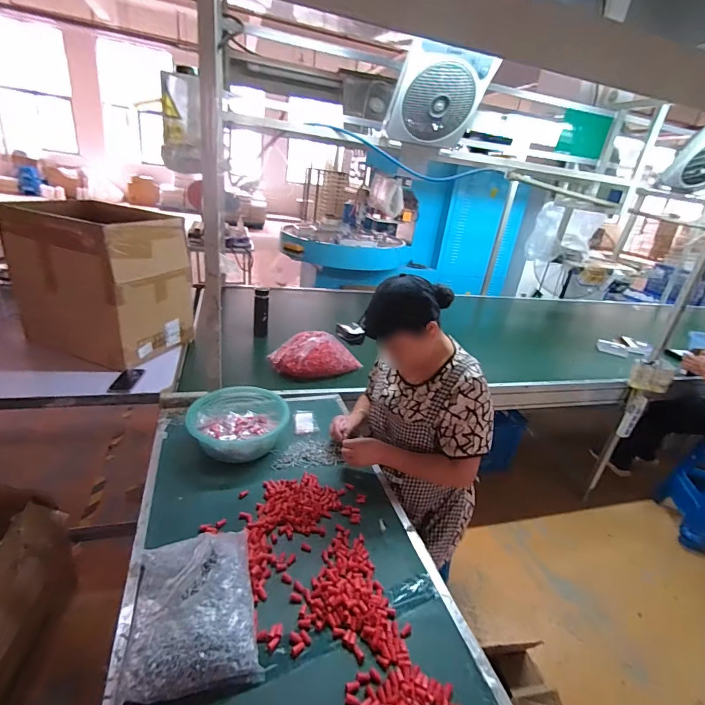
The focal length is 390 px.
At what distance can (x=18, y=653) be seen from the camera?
101.0 cm

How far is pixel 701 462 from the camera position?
2035 millimetres

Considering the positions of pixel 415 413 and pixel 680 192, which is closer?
pixel 415 413

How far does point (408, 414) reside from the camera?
1.06 m

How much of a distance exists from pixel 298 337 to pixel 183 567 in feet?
3.29

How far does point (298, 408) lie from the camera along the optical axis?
50.69 inches

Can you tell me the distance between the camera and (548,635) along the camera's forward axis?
58.88 inches

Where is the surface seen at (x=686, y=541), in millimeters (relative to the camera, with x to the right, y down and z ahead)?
(1757, 995, 2033)

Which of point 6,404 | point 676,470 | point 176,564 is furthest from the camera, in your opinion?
point 676,470

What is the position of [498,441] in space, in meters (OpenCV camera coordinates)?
(0.882, 0.534, 2.327)

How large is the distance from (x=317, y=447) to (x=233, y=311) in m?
1.60

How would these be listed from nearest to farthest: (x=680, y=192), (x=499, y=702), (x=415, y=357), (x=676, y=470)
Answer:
1. (x=499, y=702)
2. (x=415, y=357)
3. (x=680, y=192)
4. (x=676, y=470)

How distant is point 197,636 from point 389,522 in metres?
0.46

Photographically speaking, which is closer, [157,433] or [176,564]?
[176,564]

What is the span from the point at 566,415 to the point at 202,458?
194.1 cm

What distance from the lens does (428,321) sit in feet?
3.26

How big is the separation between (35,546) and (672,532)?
264.2cm

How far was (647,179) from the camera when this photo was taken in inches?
77.11

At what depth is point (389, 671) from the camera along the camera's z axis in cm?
64.9

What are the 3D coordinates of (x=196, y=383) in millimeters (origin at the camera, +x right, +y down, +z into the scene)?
(-593, 117, 1464)

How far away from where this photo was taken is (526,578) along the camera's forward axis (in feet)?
5.52

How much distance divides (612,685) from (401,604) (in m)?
1.26

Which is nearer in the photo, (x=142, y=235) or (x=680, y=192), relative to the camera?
(x=142, y=235)
